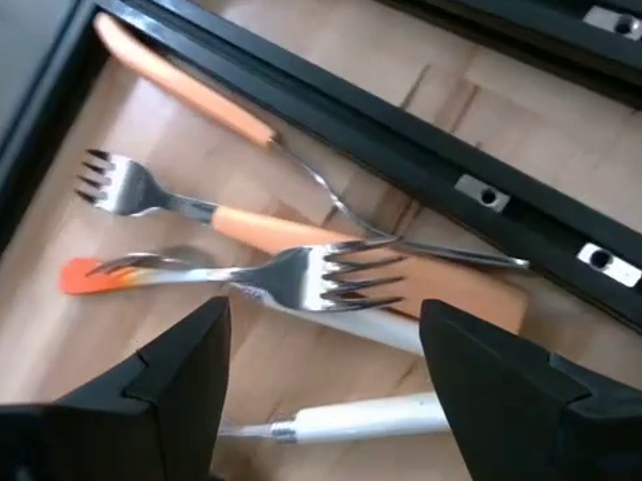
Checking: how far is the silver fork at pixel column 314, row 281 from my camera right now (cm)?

14.5 cm from the camera.

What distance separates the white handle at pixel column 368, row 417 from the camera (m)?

The white handle at pixel column 368, row 417 sits about 0.141 m away.

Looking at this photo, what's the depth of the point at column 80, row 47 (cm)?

That's 20.0 cm.

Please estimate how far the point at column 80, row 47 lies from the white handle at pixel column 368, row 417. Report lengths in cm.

About 20.8 cm apart.

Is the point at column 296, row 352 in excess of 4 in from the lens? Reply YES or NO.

YES.

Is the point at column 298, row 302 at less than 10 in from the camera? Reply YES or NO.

YES.

